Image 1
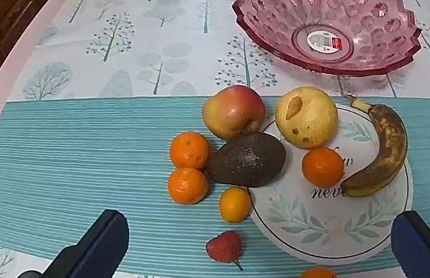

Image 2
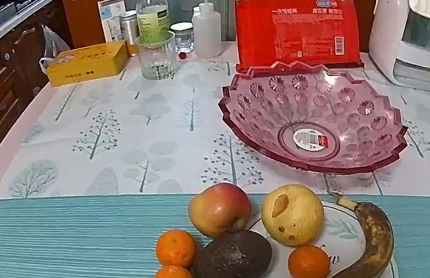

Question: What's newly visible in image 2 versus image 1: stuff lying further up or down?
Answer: up

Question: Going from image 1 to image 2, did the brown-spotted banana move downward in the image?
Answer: yes

